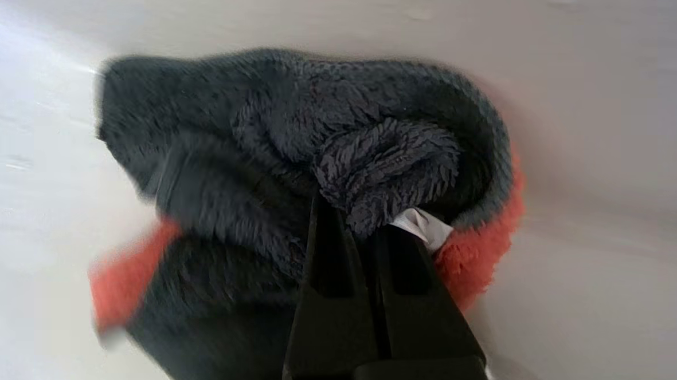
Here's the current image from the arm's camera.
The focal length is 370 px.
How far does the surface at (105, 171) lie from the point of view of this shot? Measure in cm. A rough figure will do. 15 centimeters.
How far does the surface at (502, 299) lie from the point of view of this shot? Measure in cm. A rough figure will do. 14 centimeters.
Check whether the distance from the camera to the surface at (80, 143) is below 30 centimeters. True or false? True.
